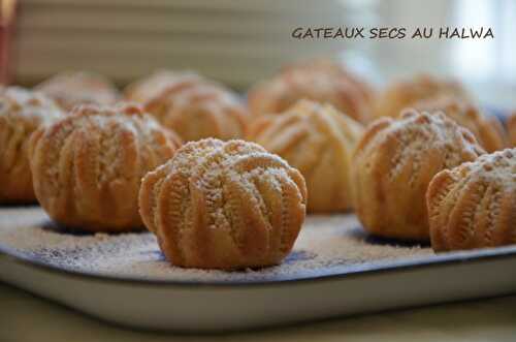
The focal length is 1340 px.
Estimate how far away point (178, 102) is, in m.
0.512
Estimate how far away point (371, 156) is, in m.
0.409
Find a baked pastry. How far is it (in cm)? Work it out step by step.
Location: (224, 205)
Edges: (139, 203), (304, 209)
Size in pixels = sqrt((304 - 139)**2 + (209 - 203)**2) = 165 px
Physical size ~ 4.4 cm
Depth = focal length * physical size / size in pixels = 1340 * 4.4 / 165 = 35.7 cm
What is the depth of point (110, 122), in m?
0.414
